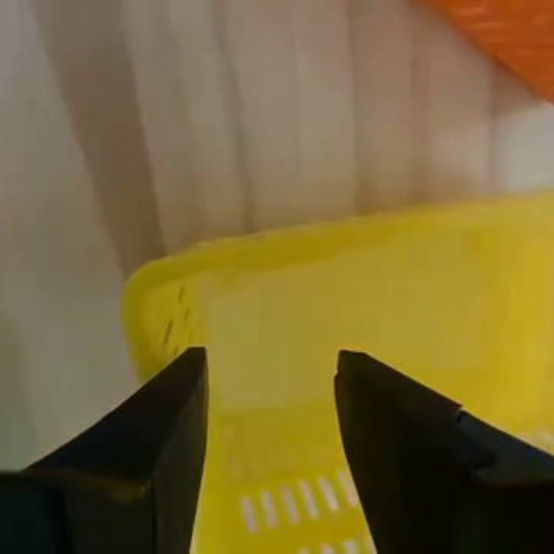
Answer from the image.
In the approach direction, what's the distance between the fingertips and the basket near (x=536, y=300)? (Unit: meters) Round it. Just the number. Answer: 0.09
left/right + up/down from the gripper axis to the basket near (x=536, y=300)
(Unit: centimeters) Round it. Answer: right by 11; down by 2
